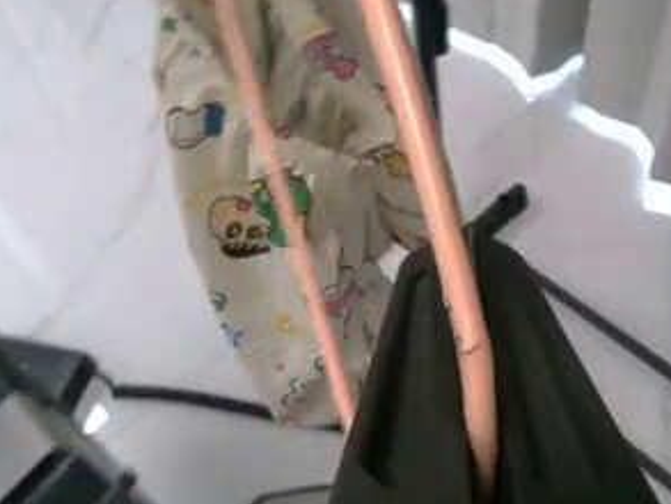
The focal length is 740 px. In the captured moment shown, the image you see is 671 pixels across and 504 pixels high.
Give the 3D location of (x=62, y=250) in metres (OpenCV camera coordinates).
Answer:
(-0.497, -0.001, 1.396)

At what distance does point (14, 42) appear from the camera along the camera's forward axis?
1778 mm

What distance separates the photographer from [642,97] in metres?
1.307

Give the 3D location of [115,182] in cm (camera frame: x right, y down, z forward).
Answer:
(-42.4, -13.5, 147.7)

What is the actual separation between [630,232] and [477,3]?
580mm

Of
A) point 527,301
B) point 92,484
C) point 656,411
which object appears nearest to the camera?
point 527,301

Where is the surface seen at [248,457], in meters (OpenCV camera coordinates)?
(-0.127, 0.307, 1.105)

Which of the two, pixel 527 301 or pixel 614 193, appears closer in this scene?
pixel 527 301

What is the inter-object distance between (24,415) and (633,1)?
1.148m

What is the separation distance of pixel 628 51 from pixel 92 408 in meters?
1.086

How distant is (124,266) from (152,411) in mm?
299

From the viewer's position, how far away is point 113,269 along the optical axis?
1353 mm

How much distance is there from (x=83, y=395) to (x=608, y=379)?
2.721 feet

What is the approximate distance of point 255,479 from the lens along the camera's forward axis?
1.082 m

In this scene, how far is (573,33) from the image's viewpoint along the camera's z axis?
1395mm

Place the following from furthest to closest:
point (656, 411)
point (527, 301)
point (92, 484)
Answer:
1. point (656, 411)
2. point (92, 484)
3. point (527, 301)

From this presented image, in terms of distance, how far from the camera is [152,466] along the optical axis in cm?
112.0

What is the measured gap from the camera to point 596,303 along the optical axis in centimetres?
117.8

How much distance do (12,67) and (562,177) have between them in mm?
1244

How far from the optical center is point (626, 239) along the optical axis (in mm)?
1230

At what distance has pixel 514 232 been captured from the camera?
1.284 m

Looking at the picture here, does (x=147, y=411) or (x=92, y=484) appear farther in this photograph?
(x=147, y=411)
